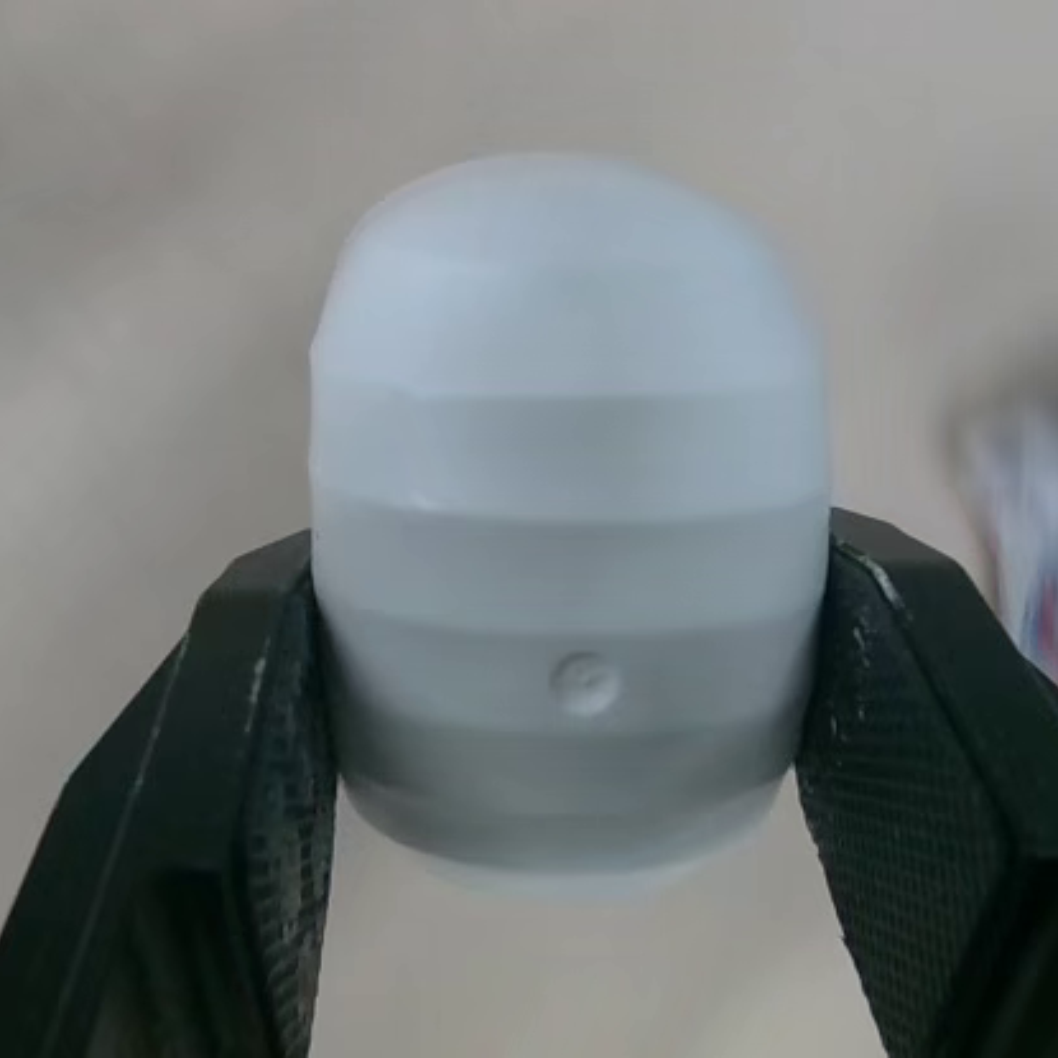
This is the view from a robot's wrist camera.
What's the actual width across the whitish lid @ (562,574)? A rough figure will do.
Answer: around 4 centimetres
